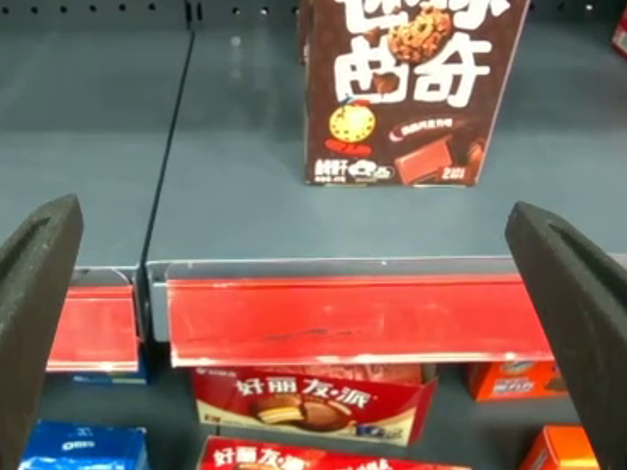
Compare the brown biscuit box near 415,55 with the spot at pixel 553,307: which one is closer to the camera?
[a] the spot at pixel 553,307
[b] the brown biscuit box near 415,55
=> [a] the spot at pixel 553,307
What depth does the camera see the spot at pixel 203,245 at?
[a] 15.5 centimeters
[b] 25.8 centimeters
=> [b] 25.8 centimeters
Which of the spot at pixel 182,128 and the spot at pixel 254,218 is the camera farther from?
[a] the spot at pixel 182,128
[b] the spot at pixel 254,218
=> [a] the spot at pixel 182,128
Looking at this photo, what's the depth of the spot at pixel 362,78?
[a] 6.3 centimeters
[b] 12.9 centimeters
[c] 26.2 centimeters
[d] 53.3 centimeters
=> [c] 26.2 centimeters
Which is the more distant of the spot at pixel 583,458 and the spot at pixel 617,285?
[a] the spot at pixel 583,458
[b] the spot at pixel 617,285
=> [a] the spot at pixel 583,458
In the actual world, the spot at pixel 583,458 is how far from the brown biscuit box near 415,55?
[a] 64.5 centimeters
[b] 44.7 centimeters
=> [b] 44.7 centimeters
